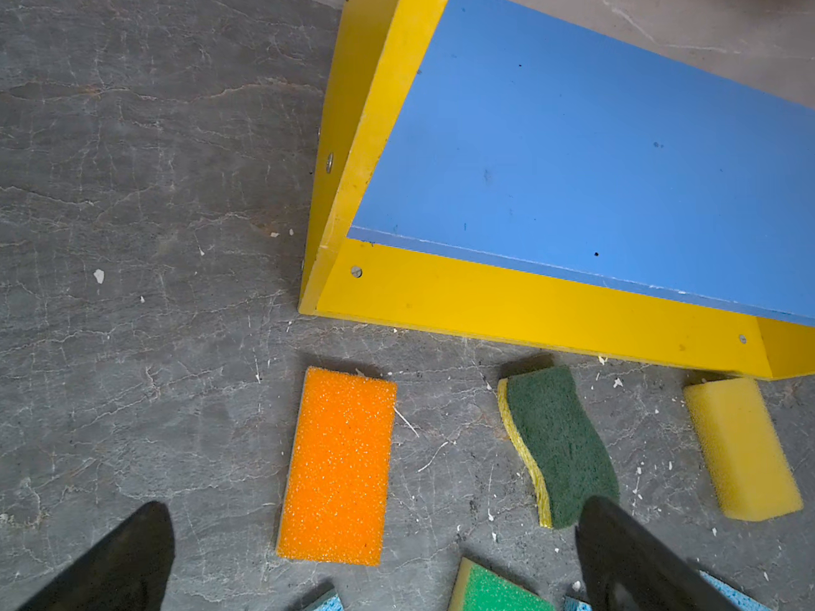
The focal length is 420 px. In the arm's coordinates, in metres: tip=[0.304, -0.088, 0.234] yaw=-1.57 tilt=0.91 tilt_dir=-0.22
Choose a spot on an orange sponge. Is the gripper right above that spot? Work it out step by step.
Orange sponge: at (334, 509)
Where the gripper would land: (294, 502)
Offset right in the image ≈ 0.026 m
Offset up in the image ≈ -0.004 m
Image right, in the arm's axes = (cos(yaw), sin(yaw)) = (cos(-1.57), sin(-1.57)) = (0.001, -1.000)
Image up, in the arm's axes = (-sin(yaw), cos(yaw)) = (1.000, 0.001)
Move = offset right × image right + offset up × image up = 0.026 × (0.001, -1.000) + (-0.004) × (1.000, 0.001) = (-0.004, -0.026) m
Goal = tip + move = (0.304, -0.088) + (-0.004, -0.026) = (0.300, -0.114) m
Length of the move = √((-0.004)² + (-0.026)²) = 0.026 m
Lined up (within 0.02 m)? 0.026 ≥ 0.02, so no
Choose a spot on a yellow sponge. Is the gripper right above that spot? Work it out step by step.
Yellow sponge: at (732, 421)
Where the gripper would land: (294, 502)
Offset right in the image ≈ 0.394 m
Offset up in the image ≈ 0.059 m
Image right, in the arm's axes = (cos(yaw), sin(yaw)) = (cos(-1.57), sin(-1.57)) = (0.001, -1.000)
Image up, in the arm's axes = (-sin(yaw), cos(yaw)) = (1.000, 0.001)
Move = offset right × image right + offset up × image up = 0.394 × (0.001, -1.000) + 0.059 × (1.000, 0.001) = (0.059, -0.394) m
Goal = tip + move = (0.304, -0.088) + (0.059, -0.394) = (0.363, -0.482) m
Length of the move = √(0.059² + (-0.394)²) = 0.398 m
Lined up (within 0.02 m)? 0.398 ≥ 0.02, so no
